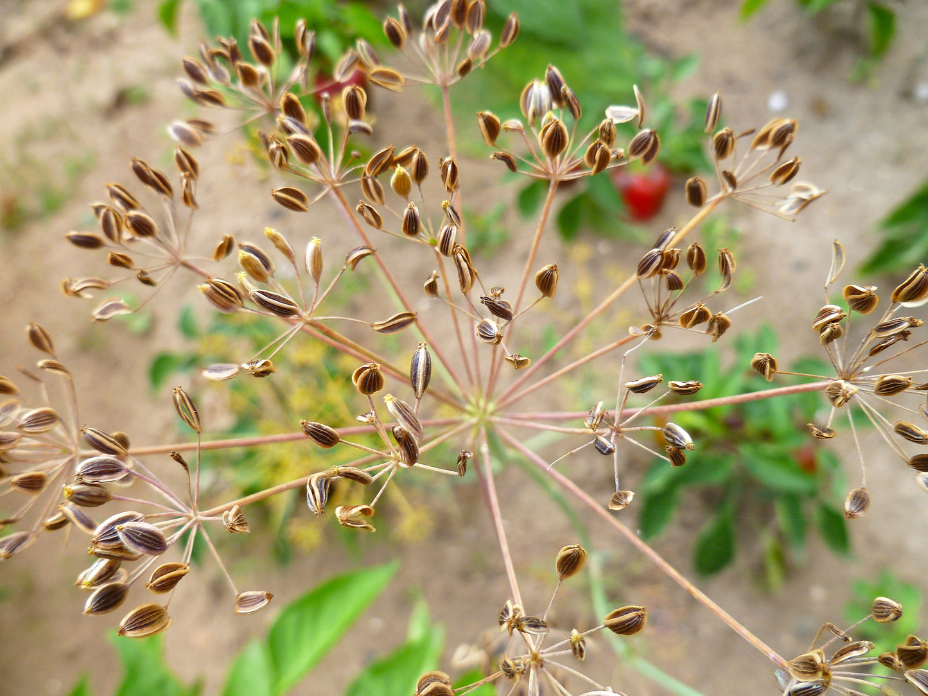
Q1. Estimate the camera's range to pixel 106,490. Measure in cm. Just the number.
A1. 6

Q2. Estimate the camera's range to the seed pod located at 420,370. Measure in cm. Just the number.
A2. 6

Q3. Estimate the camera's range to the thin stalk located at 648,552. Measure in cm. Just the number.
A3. 6

